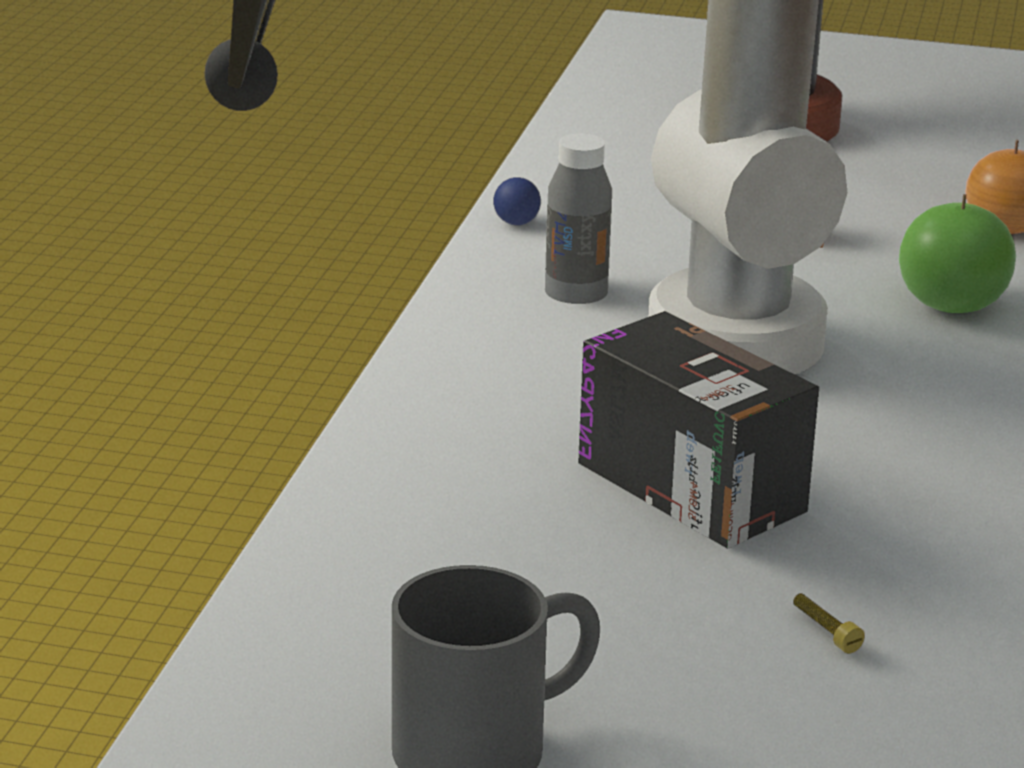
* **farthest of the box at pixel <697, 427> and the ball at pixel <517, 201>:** the ball
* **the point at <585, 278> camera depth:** 1.56 meters
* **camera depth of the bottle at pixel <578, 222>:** 1.54 meters
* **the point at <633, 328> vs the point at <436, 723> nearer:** the point at <436, 723>
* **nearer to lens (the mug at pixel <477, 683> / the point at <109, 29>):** the mug at pixel <477, 683>
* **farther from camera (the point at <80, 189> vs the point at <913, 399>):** the point at <80, 189>
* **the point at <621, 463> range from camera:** 1.34 meters
